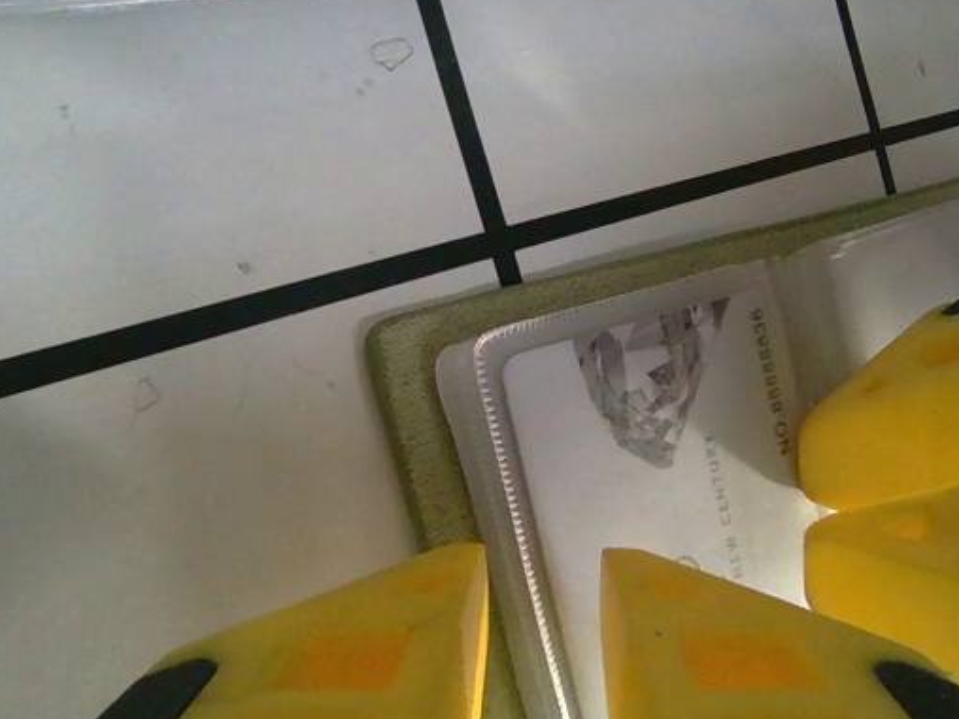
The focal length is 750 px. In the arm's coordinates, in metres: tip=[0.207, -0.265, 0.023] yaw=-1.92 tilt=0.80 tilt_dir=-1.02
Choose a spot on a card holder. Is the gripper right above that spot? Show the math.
Card holder: at (403, 402)
Spot straight below the gripper: (518, 575)
Gap right in the image ≈ -0.014 m
Gap up in the image ≈ 0.023 m
Image right, in the arm's axes = (cos(yaw), sin(yaw)) = (cos(-1.92), sin(-1.92)) = (-0.342, -0.940)
Image up, in the arm's axes = (-sin(yaw), cos(yaw)) = (0.940, -0.342)
Move = gap right × image right + gap up × image up = -0.014 × (-0.342, -0.940) + 0.023 × (0.940, -0.342) = (0.026, 0.005) m
Target = tip + move = (0.207, -0.265) + (0.026, 0.005) = (0.233, -0.260) m
Length of the move = √(0.026² + 0.005²) = 0.026 m
Lined up (within 0.02 m)? 0.026 ≥ 0.02, so no
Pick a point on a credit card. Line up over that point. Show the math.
Credit card: at (657, 459)
Spot straight below the gripper: (518, 575)
Gap right in the image ≈ 0.022 m
Gap up in the image ≈ 0.015 m
Image right, in the arm's axes = (cos(yaw), sin(yaw)) = (cos(-1.92), sin(-1.92)) = (-0.342, -0.940)
Image up, in the arm's axes = (-sin(yaw), cos(yaw)) = (0.940, -0.342)
Move = gap right × image right + gap up × image up = 0.022 × (-0.342, -0.940) + 0.015 × (0.940, -0.342) = (0.007, -0.026) m
Target = tip + move = (0.207, -0.265) + (0.007, -0.026) = (0.214, -0.291) m
Length of the move = √(0.007² + (-0.026)²) = 0.027 m
Lined up before the move (within 0.02 m)? 0.027 ≥ 0.02, so no
